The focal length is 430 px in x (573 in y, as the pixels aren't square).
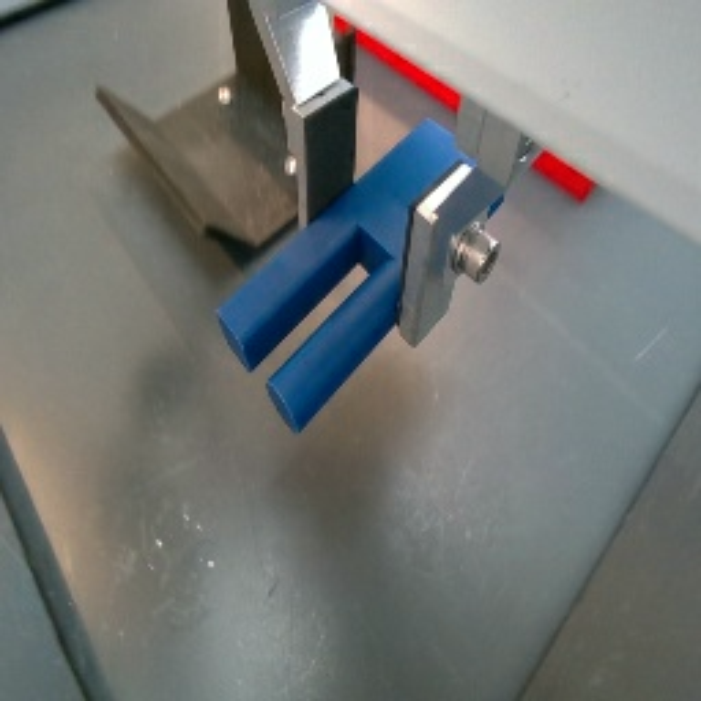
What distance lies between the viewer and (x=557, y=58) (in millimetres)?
61

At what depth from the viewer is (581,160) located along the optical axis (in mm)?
64

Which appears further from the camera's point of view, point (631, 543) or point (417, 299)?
point (631, 543)

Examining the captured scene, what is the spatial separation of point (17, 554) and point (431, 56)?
0.655 ft

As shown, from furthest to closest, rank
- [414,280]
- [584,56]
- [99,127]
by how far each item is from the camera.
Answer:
[99,127]
[414,280]
[584,56]

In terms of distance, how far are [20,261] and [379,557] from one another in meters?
0.239

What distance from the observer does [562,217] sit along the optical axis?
27.3 cm

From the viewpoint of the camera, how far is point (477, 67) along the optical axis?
7.0 cm

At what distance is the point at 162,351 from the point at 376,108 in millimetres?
203

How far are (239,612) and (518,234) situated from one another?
223mm

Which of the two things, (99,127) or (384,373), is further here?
(99,127)

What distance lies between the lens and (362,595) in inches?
6.99

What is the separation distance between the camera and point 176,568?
0.180 metres

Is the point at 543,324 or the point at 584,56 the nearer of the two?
the point at 584,56

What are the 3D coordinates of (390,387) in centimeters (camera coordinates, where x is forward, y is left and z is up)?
(21.9, -2.4, -1.3)

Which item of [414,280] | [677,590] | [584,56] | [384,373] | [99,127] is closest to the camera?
[584,56]

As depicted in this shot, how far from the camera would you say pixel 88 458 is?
0.655 ft

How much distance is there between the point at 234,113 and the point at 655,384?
28.7cm

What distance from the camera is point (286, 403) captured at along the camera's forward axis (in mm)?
126

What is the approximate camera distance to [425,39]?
0.076 metres

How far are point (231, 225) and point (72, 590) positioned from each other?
0.151m

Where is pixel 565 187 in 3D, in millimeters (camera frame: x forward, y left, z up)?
(281, -147, 82)

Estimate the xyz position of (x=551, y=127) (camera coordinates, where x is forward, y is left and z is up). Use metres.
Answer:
(0.065, -0.032, 0.026)
